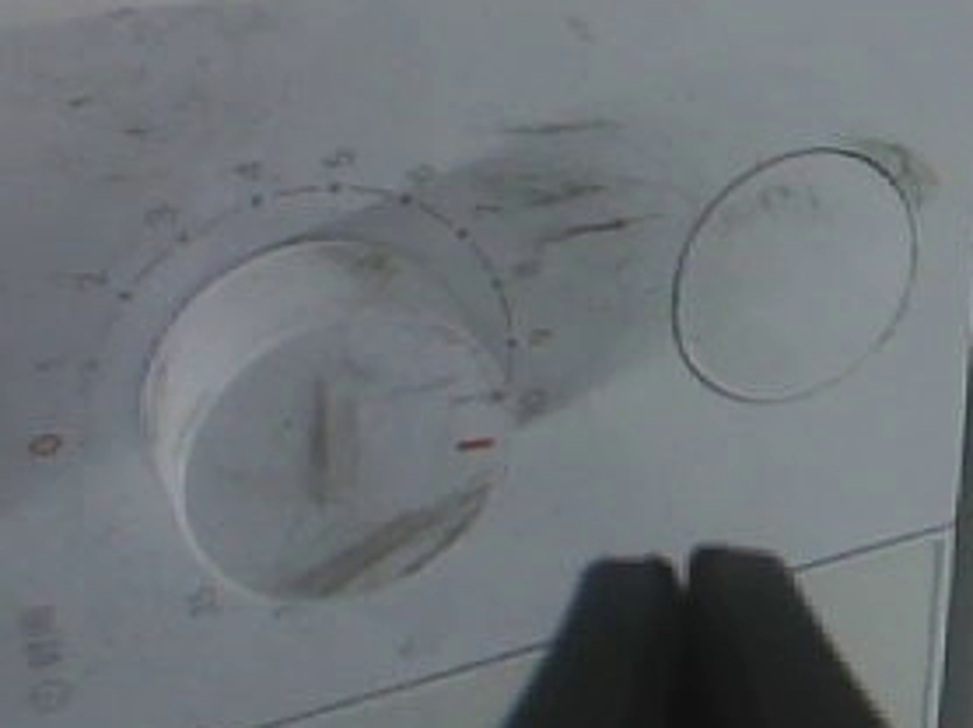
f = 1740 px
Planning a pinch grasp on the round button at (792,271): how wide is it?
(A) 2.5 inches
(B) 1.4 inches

B

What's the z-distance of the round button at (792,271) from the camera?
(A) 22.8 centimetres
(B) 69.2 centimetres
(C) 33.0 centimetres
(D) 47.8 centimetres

A

